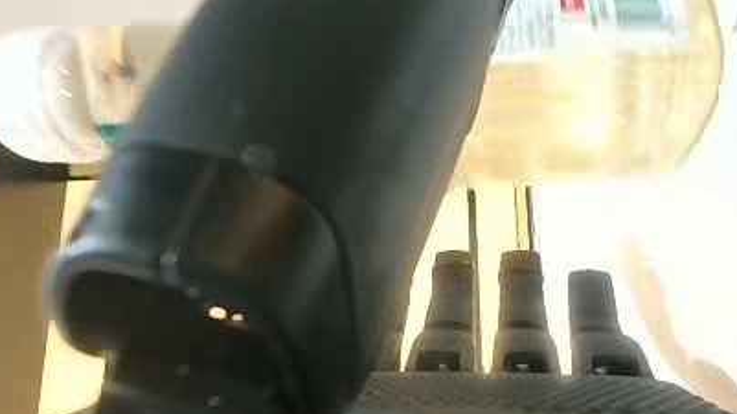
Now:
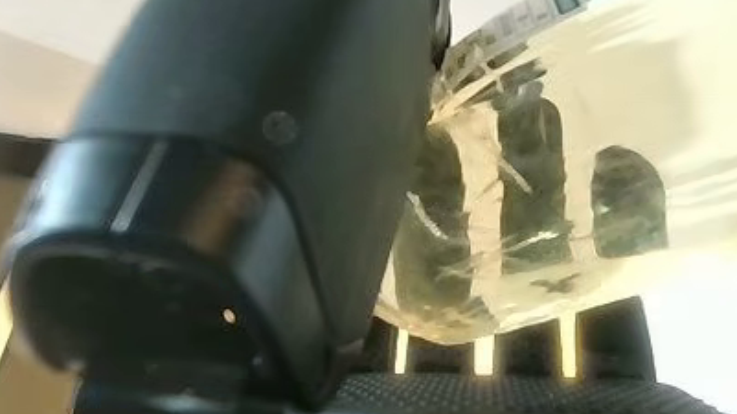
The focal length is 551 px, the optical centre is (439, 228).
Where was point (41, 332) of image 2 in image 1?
on the gripper
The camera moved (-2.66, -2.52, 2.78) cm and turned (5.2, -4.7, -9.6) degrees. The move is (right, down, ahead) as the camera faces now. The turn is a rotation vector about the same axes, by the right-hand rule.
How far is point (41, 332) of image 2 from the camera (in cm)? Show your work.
Match in image 1: it moves with the camera, so can't triangulate
Estimated depth ~ 5.2 cm
